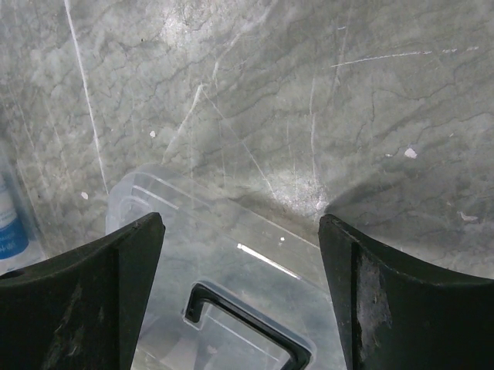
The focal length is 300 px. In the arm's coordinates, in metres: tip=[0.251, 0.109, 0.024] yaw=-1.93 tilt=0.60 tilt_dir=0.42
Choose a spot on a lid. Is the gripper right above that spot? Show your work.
Lid: pixel (210, 270)
Spot straight below the gripper: (260, 201)
Offset right in the picture ≈ -0.036 m
Offset up in the picture ≈ -0.063 m
Picture right, in the arm's axes = (cos(yaw), sin(yaw)) = (cos(-1.93), sin(-1.93)) = (-0.352, -0.936)
Picture up, in the arm's axes = (-sin(yaw), cos(yaw)) = (0.936, -0.352)
Move = offset right × picture right + offset up × picture up = -0.036 × (-0.352, -0.936) + (-0.063) × (0.936, -0.352) = (-0.046, 0.056) m
New position = tip + move = (0.251, 0.109) + (-0.046, 0.056) = (0.205, 0.165) m
Length of the move = √((-0.046)² + 0.056²) = 0.072 m
Lined up (within 0.02 m)? 0.072 ≥ 0.02, so no
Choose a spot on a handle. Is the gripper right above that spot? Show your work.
Handle: pixel (204, 292)
Spot straight below the gripper: (260, 201)
Offset right in the picture ≈ -0.026 m
Offset up in the picture ≈ -0.058 m
Picture right, in the arm's axes = (cos(yaw), sin(yaw)) = (cos(-1.93), sin(-1.93)) = (-0.352, -0.936)
Picture up, in the arm's axes = (-sin(yaw), cos(yaw)) = (0.936, -0.352)
Move = offset right × picture right + offset up × picture up = -0.026 × (-0.352, -0.936) + (-0.058) × (0.936, -0.352) = (-0.045, 0.045) m
New position = tip + move = (0.251, 0.109) + (-0.045, 0.045) = (0.206, 0.154) m
Length of the move = √((-0.045)² + 0.045²) = 0.064 m
Lined up (within 0.02 m)? 0.064 ≥ 0.02, so no
